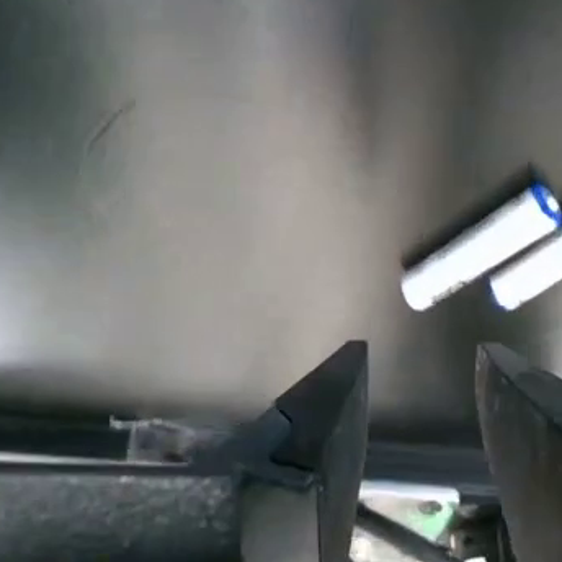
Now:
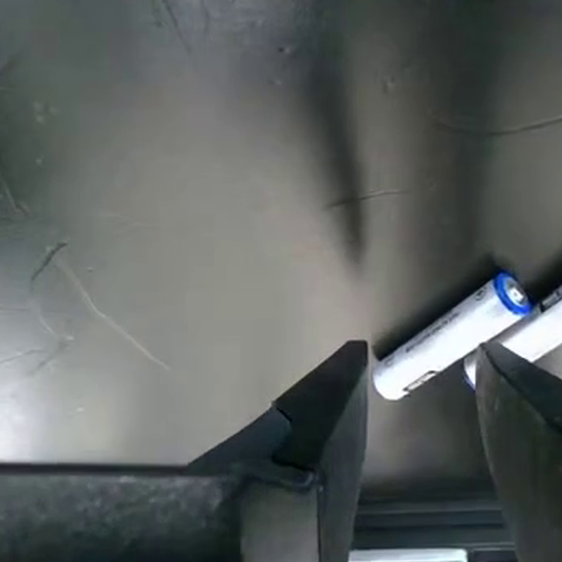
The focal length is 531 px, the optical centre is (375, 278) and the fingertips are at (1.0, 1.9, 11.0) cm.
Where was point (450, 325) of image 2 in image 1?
[482, 234]
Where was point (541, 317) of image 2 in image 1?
out of view
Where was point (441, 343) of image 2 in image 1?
[472, 252]
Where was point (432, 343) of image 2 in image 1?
[463, 251]
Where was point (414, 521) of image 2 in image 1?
[411, 460]
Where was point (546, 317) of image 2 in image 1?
out of view
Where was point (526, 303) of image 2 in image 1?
[561, 213]
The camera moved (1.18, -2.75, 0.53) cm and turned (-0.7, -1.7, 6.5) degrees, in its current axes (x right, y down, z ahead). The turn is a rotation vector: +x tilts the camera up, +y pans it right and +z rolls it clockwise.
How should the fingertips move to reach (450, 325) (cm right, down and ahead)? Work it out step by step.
In image 1: (482, 234)
Lens distortion: small
With the camera's turn undone = (482, 234) rotated by (0.7, 1.7, -6.5) degrees = (493, 214)
Parallax in y = 214 - 325 = -111 px
Pixels from centre = 214 - 278 = -64 px
Depth = (focal length × move down - pixels from centre × move ahead) / parallax = (531 × (-2.75) - (-64) × 0.53) / (-111) = (-1460.25 - (-33.92)) / (-111) = -1426.33 / (-111) = 12.8 cm
Right of the camera = (x - centre x) × depth / focal length = (450 - 375) × 12.8 / 531 = 1.8 cm
Down from the camera = (y - centre y) × depth / focal length = (325 - 278) × 12.8 / 531 = 1.1 cm
Offset = (right, down, depth) - fingertips = (1.8, 1.1, 12.8) - (1.0, 1.9, 11.0) = (0.8, -0.8, 1.8) cm
Would the fingertips close on that exact spot? no
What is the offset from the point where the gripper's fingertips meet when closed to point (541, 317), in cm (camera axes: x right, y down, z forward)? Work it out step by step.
In image 1: out of view, so can't triangulate
Depth by eye ≈ 12.3 cm
Right of the camera = (x - centre x) × depth / focal length = (541 - 375) × 12.3 / 531 = 3.8 cm
Down from the camera = (y - centre y) × depth / focal length = (317 - 278) × 12.3 / 531 = 0.9 cm
Offset = (right, down, depth) - fingertips = (3.8, 0.9, 12.3) - (1.0, 1.9, 11.0) = (2.8, -1.0, 1.3) cm
Would the fingertips close on that exact spot? no
